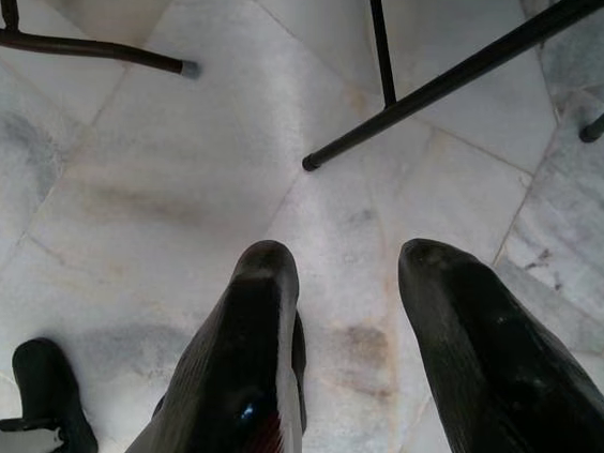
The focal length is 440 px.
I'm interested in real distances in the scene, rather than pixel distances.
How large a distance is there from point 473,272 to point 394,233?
59.1cm

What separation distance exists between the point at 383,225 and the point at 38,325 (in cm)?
54.5

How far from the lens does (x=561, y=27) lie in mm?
301

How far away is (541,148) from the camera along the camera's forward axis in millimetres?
676

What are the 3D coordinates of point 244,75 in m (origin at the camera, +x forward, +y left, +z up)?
(0.687, 0.092, 0.242)

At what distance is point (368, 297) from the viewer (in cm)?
64.7

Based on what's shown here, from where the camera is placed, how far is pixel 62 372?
0.620m

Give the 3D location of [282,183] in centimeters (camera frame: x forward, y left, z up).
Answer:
(66.6, 3.1, 6.6)

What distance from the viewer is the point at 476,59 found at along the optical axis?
34.6cm

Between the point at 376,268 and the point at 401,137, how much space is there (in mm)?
208

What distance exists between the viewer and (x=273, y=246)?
0.094 m

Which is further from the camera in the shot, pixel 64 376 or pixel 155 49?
pixel 155 49

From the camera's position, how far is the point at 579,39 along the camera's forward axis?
690 millimetres

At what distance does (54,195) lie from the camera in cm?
67.0

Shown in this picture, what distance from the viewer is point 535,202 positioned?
669 mm

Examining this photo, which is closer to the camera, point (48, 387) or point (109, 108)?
point (48, 387)

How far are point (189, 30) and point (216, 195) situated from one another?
0.916 ft

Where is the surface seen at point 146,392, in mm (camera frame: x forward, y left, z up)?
(633, 230, -245)

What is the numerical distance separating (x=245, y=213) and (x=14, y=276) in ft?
1.207

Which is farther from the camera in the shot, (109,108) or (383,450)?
(109,108)

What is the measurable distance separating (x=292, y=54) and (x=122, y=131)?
0.977 ft
